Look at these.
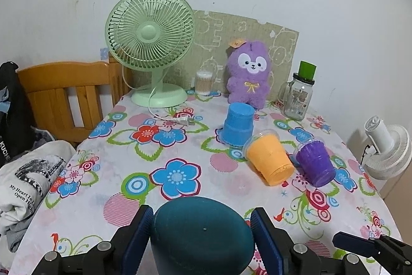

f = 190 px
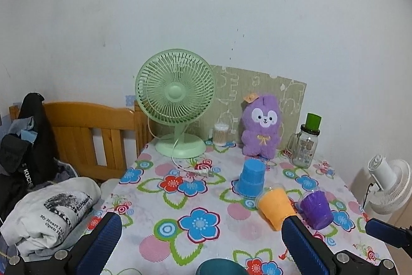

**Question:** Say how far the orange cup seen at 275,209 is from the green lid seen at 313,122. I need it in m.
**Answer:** Approximately 0.37 m.

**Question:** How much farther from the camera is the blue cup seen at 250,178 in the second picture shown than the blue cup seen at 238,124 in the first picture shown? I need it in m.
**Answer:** 0.07 m.

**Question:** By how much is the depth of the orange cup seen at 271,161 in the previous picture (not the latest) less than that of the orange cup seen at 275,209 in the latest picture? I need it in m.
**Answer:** 0.05 m.

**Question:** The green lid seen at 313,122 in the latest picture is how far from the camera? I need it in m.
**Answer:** Approximately 0.55 m.

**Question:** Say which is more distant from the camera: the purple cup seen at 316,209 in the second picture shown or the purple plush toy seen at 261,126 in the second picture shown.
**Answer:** The purple plush toy.

